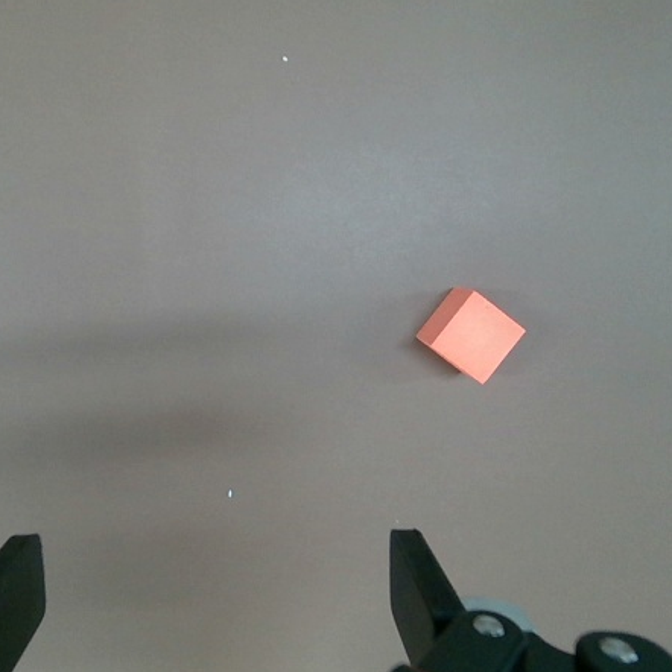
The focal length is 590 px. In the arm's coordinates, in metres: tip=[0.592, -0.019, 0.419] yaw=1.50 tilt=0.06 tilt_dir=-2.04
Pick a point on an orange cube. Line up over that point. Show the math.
Orange cube: pixel (467, 332)
Spot straight below the gripper: (264, 348)
Offset right in the image ≈ 0.182 m
Offset up in the image ≈ 0.020 m
Image right, in the arm's axes = (cos(yaw), sin(yaw)) = (cos(1.50), sin(1.50)) = (0.071, 0.997)
Image up, in the arm's axes = (-sin(yaw), cos(yaw)) = (-0.997, 0.071)
Move = offset right * image right + offset up * image up = 0.182 * (0.071, 0.997) + 0.020 * (-0.997, 0.071) = (-0.007, 0.183) m
New position = tip + move = (0.592, -0.019) + (-0.007, 0.183) = (0.585, 0.164) m
Distance to move = sqrt((-0.007)^2 + 0.183^2) = 0.183 m
Lined up to begin with (within 0.02 m)? 0.183 >= 0.02, so no
